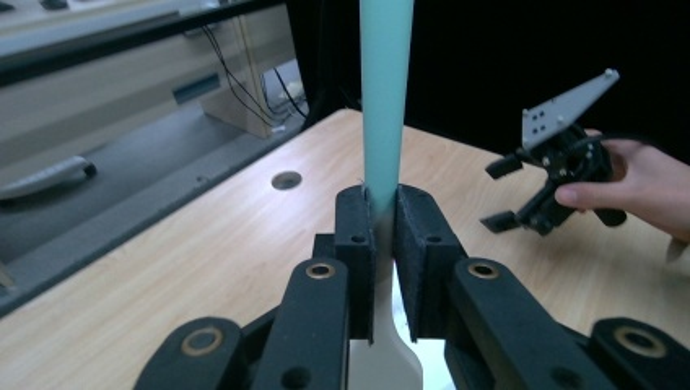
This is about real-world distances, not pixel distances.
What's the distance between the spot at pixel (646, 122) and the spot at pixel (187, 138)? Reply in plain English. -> Estimated: 186.5cm.
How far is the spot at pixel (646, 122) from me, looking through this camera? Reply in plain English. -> Roughly 92.5cm from the viewpoint.
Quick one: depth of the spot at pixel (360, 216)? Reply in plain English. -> It's about 8.7cm away.
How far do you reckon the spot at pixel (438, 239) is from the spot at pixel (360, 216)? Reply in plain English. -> Roughly 2.0cm.
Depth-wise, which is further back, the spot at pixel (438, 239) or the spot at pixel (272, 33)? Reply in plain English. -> The spot at pixel (272, 33).
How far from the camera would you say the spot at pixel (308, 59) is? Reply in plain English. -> I'd estimate 138.6cm.
